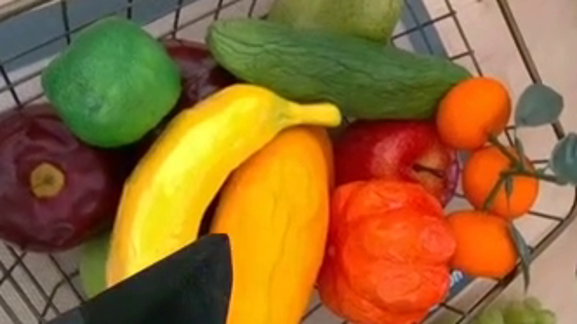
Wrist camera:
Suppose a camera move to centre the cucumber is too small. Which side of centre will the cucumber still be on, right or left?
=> right
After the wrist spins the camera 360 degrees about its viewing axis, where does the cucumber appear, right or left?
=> right
